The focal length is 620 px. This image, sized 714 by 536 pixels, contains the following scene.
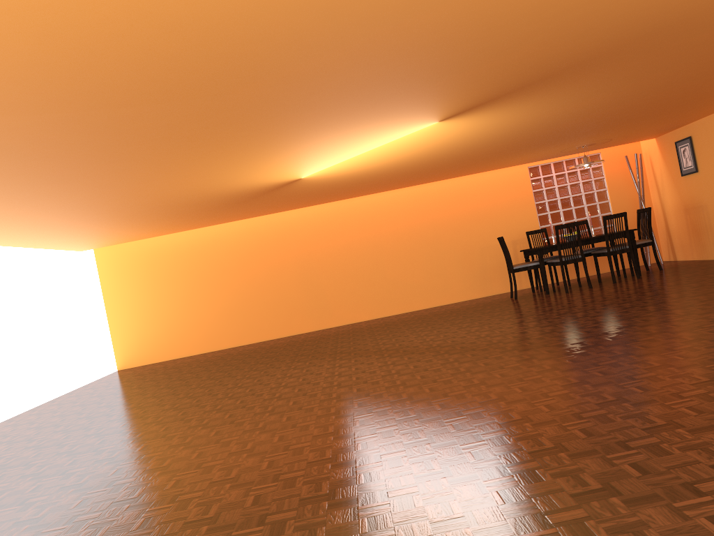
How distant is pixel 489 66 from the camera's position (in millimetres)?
3394

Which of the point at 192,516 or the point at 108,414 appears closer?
the point at 192,516

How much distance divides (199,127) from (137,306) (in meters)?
5.96

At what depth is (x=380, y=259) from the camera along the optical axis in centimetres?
886

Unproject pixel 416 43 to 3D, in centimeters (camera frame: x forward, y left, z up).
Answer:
(279, -27, 101)

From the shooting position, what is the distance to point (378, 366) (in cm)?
473

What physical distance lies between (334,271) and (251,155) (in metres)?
4.51

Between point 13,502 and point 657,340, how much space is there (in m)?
3.56

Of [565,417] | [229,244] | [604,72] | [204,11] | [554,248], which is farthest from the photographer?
[229,244]

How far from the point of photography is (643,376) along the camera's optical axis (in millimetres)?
2951

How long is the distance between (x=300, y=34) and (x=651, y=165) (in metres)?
7.71

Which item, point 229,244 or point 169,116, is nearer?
point 169,116

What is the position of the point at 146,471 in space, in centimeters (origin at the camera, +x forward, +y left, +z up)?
(303, 103, -99)

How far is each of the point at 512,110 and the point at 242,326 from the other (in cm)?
539

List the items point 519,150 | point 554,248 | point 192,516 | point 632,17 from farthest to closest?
point 554,248
point 519,150
point 632,17
point 192,516

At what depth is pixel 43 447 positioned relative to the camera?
4.18m

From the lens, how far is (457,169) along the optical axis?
301 inches

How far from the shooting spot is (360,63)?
2906mm

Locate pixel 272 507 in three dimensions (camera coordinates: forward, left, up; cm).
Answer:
(220, 30, -85)

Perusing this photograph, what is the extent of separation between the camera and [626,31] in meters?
3.25

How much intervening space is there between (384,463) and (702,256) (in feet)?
23.2

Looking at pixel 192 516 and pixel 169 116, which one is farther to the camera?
pixel 169 116

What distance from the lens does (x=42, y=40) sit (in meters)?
2.05
